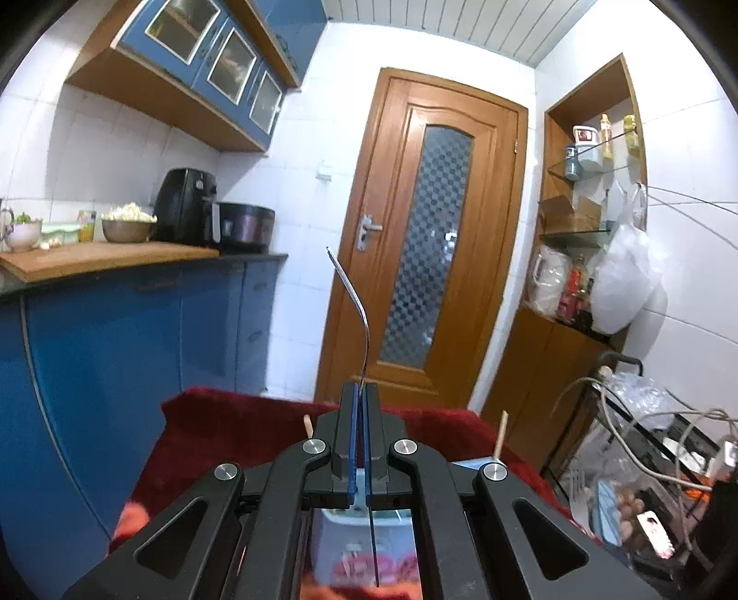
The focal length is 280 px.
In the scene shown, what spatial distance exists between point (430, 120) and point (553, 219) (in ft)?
2.570

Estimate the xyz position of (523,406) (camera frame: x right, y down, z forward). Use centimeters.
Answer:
(65.2, 36.7, 98.3)

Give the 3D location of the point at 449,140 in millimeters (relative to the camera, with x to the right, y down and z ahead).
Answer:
(444, -903, 1213)

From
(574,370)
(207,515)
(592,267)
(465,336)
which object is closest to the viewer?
(207,515)

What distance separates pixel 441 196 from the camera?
4.222ft

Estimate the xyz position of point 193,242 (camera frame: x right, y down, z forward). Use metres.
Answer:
(-0.602, -0.262, 0.864)

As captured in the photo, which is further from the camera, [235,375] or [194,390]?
[235,375]

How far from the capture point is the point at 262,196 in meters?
1.321

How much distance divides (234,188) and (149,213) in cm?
52.6

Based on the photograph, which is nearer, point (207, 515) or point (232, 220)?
point (207, 515)

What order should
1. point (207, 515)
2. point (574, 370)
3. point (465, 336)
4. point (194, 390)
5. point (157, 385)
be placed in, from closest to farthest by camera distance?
1. point (207, 515)
2. point (194, 390)
3. point (157, 385)
4. point (574, 370)
5. point (465, 336)

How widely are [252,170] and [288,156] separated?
213mm

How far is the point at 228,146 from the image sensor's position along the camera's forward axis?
1.164m

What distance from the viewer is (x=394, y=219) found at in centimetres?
132.3

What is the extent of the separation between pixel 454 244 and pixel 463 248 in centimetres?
5.0

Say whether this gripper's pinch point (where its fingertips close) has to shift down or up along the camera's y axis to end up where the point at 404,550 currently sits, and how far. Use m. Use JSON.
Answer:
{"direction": "down", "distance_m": 0.157}

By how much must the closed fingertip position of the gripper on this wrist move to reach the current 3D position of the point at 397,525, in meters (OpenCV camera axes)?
(0.025, 0.119, 0.036)

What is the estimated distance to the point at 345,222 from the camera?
1.334 metres

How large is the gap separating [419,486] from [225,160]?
1.696 metres

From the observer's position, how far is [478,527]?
0.181 ft

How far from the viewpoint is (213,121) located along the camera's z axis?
0.816m

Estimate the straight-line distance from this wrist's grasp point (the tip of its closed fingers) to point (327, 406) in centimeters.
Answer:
38.8

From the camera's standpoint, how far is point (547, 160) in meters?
1.050

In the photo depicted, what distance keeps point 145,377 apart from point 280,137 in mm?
1304

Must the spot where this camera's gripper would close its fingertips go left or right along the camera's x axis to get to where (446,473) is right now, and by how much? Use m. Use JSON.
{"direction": "right", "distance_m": 0.022}

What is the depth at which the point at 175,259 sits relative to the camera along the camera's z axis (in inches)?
21.83

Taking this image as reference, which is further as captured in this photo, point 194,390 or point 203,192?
point 203,192
